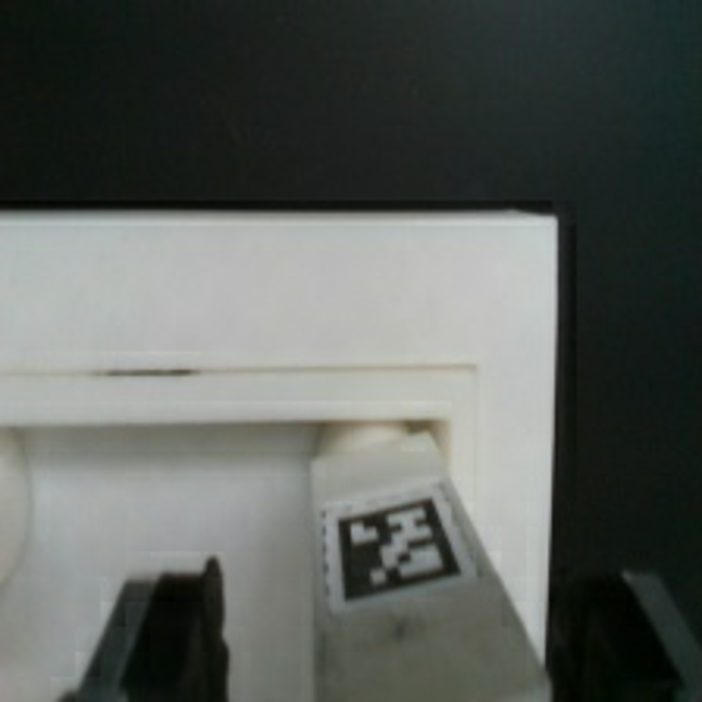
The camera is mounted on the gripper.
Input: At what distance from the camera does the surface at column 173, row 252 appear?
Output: The depth is 11.4 centimeters.
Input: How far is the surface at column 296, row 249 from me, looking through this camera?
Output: I'd estimate 11.7 centimeters.
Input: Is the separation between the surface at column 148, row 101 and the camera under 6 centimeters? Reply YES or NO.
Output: NO
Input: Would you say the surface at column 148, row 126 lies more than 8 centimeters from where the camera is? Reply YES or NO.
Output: YES
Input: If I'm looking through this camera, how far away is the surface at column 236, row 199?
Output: It's 14.2 centimeters away.
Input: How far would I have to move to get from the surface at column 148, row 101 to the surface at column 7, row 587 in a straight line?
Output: Best guess: 9.1 centimeters.
